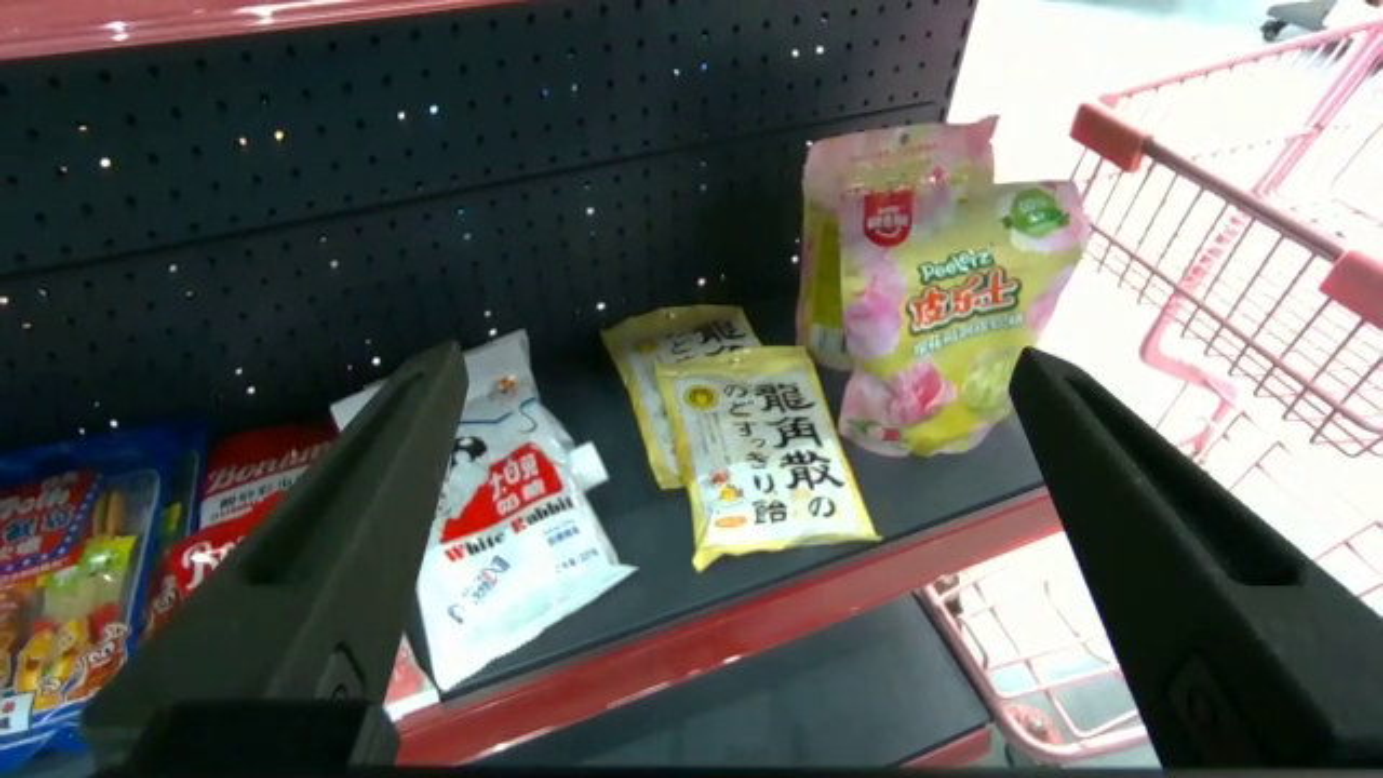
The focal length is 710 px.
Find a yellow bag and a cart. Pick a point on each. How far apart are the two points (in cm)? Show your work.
Yellow bag: at (761, 454), depth ≈ 52.7 cm
Cart: at (1174, 158), depth ≈ 47.2 cm
Gap in the image plane ≈ 33.9 cm
Depth gap = 52.7 - 47.2 = 5.5 cm
Distance = sqrt(gap in the image plane^2 + depth gap^2) = sqrt(33.9^2 + 5.5^2) = 34.3 cm
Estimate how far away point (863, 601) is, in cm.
51.4
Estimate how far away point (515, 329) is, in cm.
61.9
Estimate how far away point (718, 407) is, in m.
0.56
